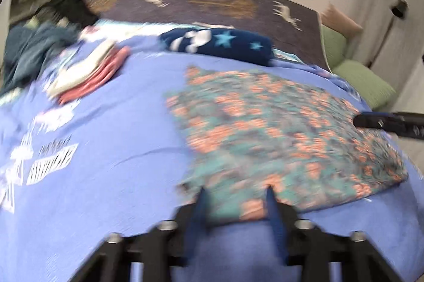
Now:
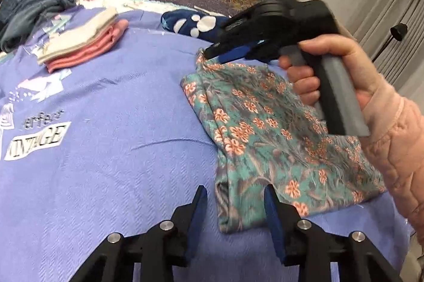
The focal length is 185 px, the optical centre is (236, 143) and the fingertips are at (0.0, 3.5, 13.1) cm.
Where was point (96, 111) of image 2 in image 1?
[96, 132]
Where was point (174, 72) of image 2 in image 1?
[163, 90]
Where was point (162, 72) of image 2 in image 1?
[152, 92]
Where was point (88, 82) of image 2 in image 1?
[92, 108]
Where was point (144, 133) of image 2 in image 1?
[132, 147]
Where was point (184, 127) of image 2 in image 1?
[163, 138]
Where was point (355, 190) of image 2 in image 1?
[359, 183]
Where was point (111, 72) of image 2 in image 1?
[111, 98]
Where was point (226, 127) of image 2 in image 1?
[201, 132]
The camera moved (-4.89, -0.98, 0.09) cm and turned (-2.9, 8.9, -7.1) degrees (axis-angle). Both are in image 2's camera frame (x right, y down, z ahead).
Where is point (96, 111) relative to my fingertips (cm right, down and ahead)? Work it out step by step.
Match in image 1: (96, 132)
Lens distortion: too large to triangulate
Estimated depth: about 14.6 cm
Right of the camera: about -14.3 cm
Down from the camera: about -3.3 cm
From the fingertips = (right, down, depth) - fingertips = (-14.3, -3.3, 14.6) - (0.0, 3.5, 13.1) = (-14.3, -6.8, 1.5) cm
Would closing now pinch that exact spot? no
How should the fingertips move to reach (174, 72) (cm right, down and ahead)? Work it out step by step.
Match in image 1: (163, 90)
Lens distortion: large, but it mostly cancels out here
With the camera's turn undone = (163, 90) rotated by (2.9, -8.9, 7.1) degrees = (134, 64)
Shift in x = 134 - 174 = -40 px
Pixels from centre = 134 - 236 = -102 px
Depth = (focal length * move right - pixels from centre * move ahead) / shift = (185 * (-4.89) - (-102) * 0.09) / (-40) = (-904.65 - (-9.18)) / (-40) = -895.47 / (-40) = 22.4 cm
Right of the camera: about -8.3 cm
Down from the camera: about -9.5 cm
From the fingertips = (right, down, depth) - fingertips = (-8.3, -9.5, 22.4) - (0.0, 3.5, 13.1) = (-8.3, -13.0, 9.3) cm
Would closing now pinch that exact spot? no
